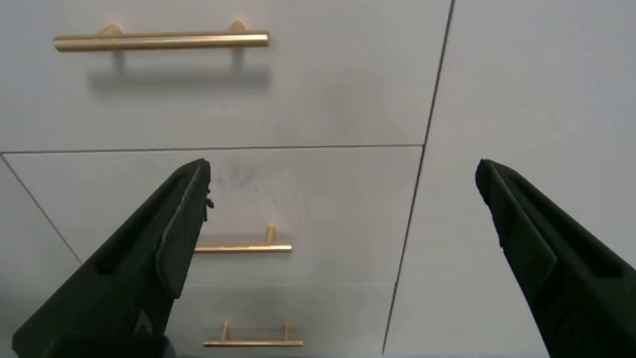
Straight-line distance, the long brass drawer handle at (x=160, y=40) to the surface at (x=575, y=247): 26.5 centimetres.
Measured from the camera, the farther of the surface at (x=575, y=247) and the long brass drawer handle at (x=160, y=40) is the long brass drawer handle at (x=160, y=40).
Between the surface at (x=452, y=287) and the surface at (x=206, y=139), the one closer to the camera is the surface at (x=206, y=139).
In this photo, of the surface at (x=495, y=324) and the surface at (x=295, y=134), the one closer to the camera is the surface at (x=295, y=134).
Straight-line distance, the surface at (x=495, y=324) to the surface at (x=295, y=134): 54.0 centimetres.
